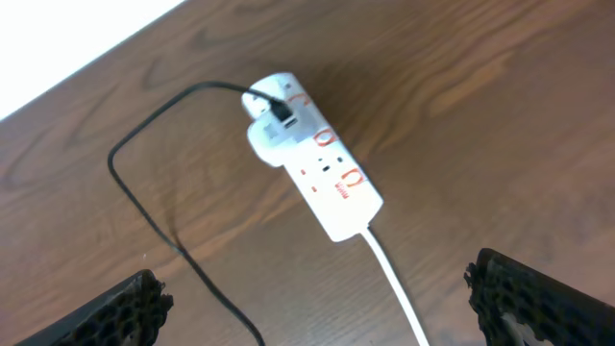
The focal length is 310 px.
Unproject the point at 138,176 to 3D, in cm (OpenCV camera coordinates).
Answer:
(-21.2, 0.6, 39.7)

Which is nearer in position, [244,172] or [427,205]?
[427,205]

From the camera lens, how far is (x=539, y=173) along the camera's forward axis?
1.037ft

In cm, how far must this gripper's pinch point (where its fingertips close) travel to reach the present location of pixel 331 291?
24.7

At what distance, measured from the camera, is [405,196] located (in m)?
0.334

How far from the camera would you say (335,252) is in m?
0.332

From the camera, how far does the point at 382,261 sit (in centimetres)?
31.8

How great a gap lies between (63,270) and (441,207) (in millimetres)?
453

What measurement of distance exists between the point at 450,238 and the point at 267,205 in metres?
0.197

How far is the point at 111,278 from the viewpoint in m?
0.369

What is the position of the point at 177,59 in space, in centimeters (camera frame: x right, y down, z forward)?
(-17.8, -15.7, 43.3)

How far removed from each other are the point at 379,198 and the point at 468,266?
109mm

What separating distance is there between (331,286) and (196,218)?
174 millimetres

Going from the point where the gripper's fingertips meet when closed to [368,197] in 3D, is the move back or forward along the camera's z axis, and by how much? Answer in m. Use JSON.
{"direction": "forward", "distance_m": 0.222}

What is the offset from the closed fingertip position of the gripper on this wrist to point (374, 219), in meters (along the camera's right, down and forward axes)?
(0.075, 0.017, 0.238)

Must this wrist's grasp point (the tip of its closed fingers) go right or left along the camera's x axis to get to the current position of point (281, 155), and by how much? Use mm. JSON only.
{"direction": "left", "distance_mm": 24}

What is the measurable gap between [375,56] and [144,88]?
314 millimetres

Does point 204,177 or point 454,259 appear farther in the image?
point 204,177

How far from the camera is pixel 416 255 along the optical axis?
0.317 m

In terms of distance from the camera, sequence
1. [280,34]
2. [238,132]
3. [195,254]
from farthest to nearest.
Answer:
[280,34] → [238,132] → [195,254]

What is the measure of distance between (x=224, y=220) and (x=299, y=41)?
0.246 meters

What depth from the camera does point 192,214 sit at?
0.371 m

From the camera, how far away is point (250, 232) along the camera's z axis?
1.160ft

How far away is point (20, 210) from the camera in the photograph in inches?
16.34

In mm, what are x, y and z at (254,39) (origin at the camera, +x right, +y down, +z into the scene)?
(-68, -177, 419)

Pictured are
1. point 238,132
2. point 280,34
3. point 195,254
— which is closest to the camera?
point 195,254

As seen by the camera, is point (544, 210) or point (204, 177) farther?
point (204, 177)
